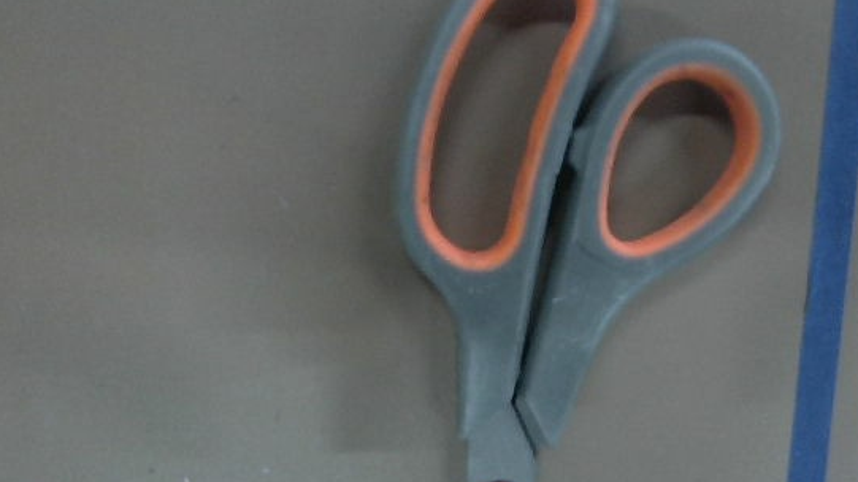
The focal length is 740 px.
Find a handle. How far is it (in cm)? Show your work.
Pixel: (484, 284)
Endpoints: (402, 155), (551, 194)
Span in pixels = √((551 − 402)² + (194 − 155)²) = 154 px
Actual span ≈ 3.2 cm
Distance from the camera = focal length × actual span / span in pixels = 740 × 3.2 / 154 = 15.4 cm
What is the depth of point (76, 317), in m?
0.156
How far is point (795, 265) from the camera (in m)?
0.172
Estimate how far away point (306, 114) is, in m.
0.155
